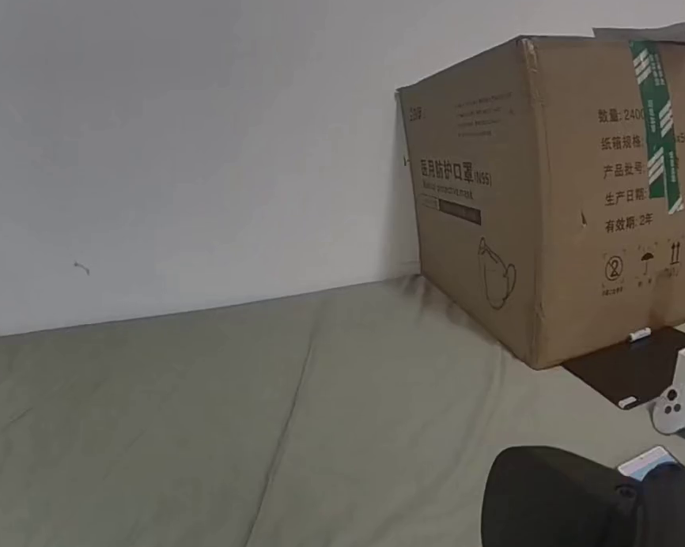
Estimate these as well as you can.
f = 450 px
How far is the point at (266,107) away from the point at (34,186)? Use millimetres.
683 millimetres
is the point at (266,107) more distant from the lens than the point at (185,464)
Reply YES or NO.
YES
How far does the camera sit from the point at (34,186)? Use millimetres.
1008 millimetres
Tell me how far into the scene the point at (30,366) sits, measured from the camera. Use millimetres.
851 millimetres
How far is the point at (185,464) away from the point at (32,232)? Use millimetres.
907 millimetres
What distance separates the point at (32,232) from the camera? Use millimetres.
1038 millimetres
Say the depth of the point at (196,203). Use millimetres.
1113 millimetres
